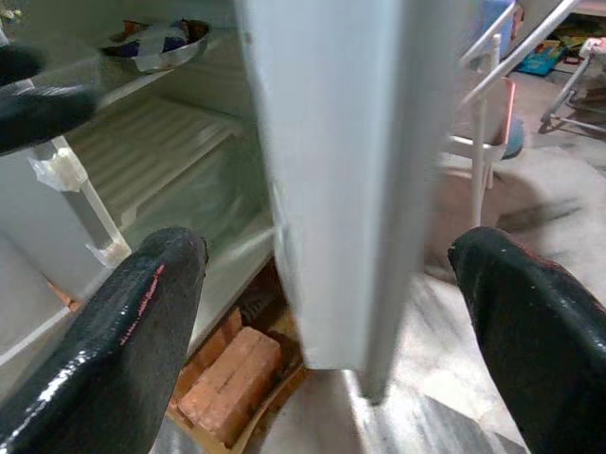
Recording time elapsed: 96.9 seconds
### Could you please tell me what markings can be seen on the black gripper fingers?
The glossy black fingers have some thin red streaks on them.

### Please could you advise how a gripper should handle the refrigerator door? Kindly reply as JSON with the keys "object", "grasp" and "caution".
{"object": "refrigerator door", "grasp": "close the fingers gently on either side of the door's edge", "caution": "swing it slowly along its hinge and avoid twisting or pulling hard"}

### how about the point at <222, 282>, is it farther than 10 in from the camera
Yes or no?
yes

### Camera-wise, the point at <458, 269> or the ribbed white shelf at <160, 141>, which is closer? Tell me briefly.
Going with the point at <458, 269>.

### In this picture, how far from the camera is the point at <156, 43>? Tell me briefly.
22.3 in or so.

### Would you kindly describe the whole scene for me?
An open refrigerator stands on the left, with its pale door edge in the middle of the view and black gripper fingers on both sides. Reddish bricks sit on the floor beneath the refrigerator. On the right, a pale floor leads to some metal-framed furniture and assorted household items in the background.

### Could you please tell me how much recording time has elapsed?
The elapsed recording time is 96.9 seconds.

